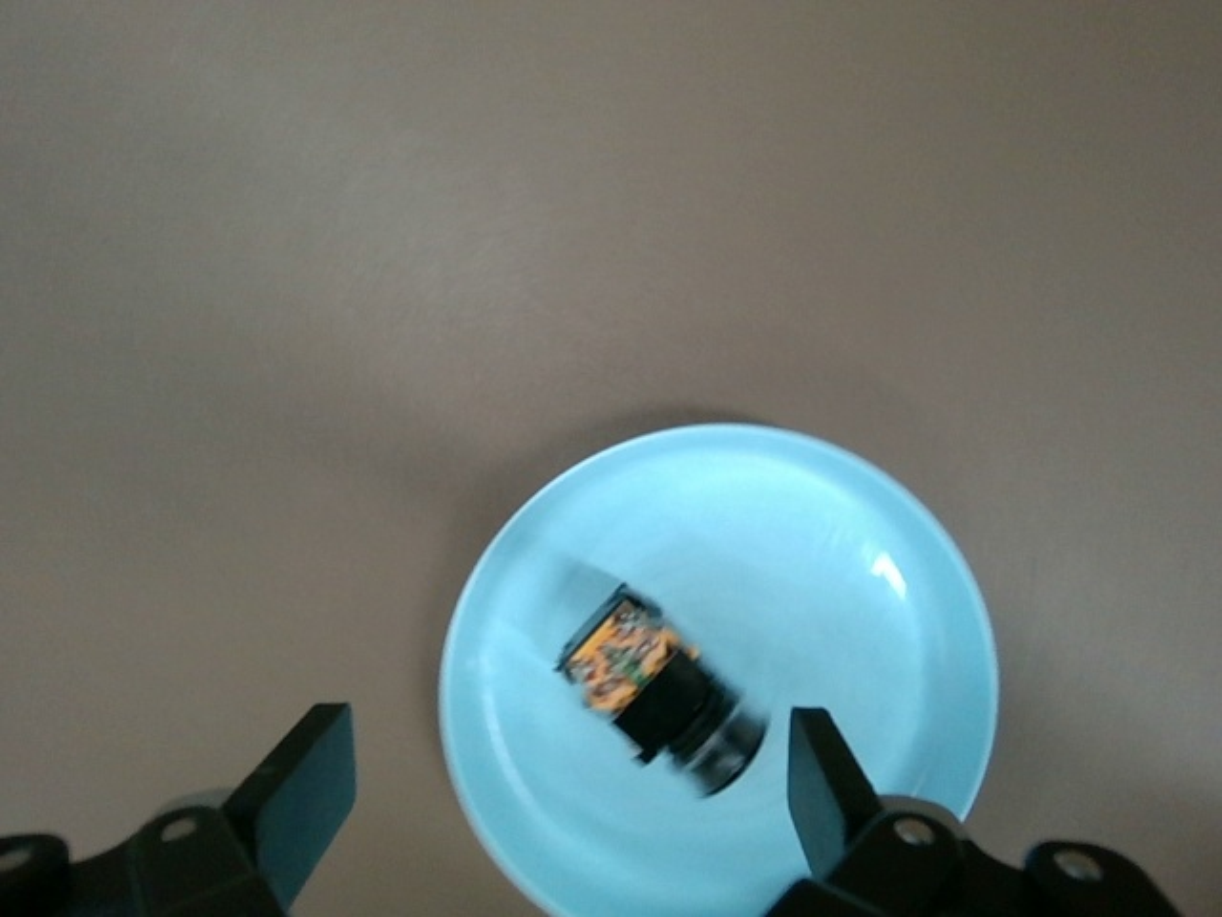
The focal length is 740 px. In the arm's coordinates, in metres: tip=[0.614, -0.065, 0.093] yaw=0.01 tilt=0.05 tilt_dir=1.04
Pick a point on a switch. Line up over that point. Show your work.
Switch: pixel (650, 681)
Spot straight below the gripper: (580, 649)
Error right in the picture ≈ 0.022 m
Error up in the picture ≈ -0.009 m
Picture right, in the arm's axes = (cos(yaw), sin(yaw)) = (cos(0.01), sin(0.01)) = (1.000, 0.010)
Picture up, in the arm's axes = (-sin(yaw), cos(yaw)) = (-0.010, 1.000)
Move = error right × picture right + error up × picture up = 0.022 × (1.000, 0.010) + (-0.009) × (-0.010, 1.000) = (0.022, -0.009) m
Target = tip + move = (0.614, -0.065) + (0.022, -0.009) = (0.636, -0.074) m
Distance to move = √(0.022² + (-0.009)²) = 0.024 m
Lined up before moving (within 0.02 m)? 0.024 ≥ 0.02, so no
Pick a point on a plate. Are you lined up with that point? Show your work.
Plate: pixel (800, 553)
Spot straight below the gripper: (580, 649)
Error right in the picture ≈ 0.077 m
Error up in the picture ≈ 0.026 m
Picture right, in the arm's axes = (cos(yaw), sin(yaw)) = (cos(0.01), sin(0.01)) = (1.000, 0.010)
Picture up, in the arm's axes = (-sin(yaw), cos(yaw)) = (-0.010, 1.000)
Move = error right × picture right + error up × picture up = 0.077 × (1.000, 0.010) + 0.026 × (-0.010, 1.000) = (0.077, 0.027) m
Target = tip + move = (0.614, -0.065) + (0.077, 0.027) = (0.691, -0.038) m
Distance to move = √(0.077² + 0.027²) = 0.082 m
Lined up (within 0.02 m)? 0.082 ≥ 0.02, so no
